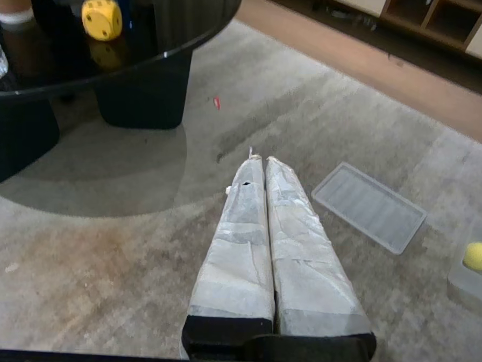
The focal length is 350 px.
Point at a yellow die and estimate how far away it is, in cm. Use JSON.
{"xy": [101, 13], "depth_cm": 54.8}
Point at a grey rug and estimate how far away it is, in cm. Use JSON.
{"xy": [44, 261], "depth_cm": 78.2}
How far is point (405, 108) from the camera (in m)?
1.257
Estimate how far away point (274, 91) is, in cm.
126.3
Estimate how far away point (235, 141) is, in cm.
107.4
